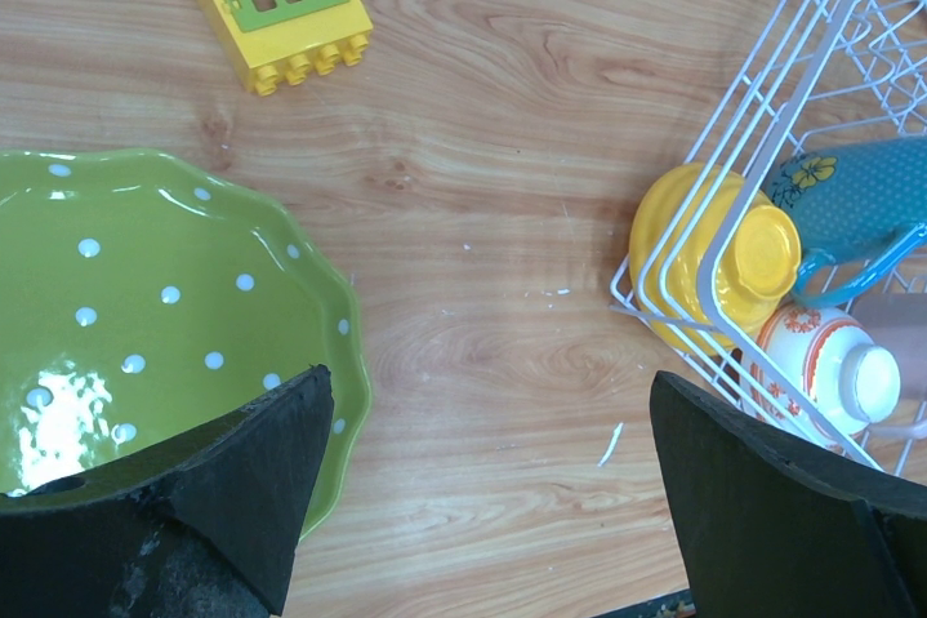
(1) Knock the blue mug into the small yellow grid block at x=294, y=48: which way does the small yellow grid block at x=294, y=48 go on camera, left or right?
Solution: left
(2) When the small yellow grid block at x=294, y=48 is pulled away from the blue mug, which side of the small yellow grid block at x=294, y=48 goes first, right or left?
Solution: left
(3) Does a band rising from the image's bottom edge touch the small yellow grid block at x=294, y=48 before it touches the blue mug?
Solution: no
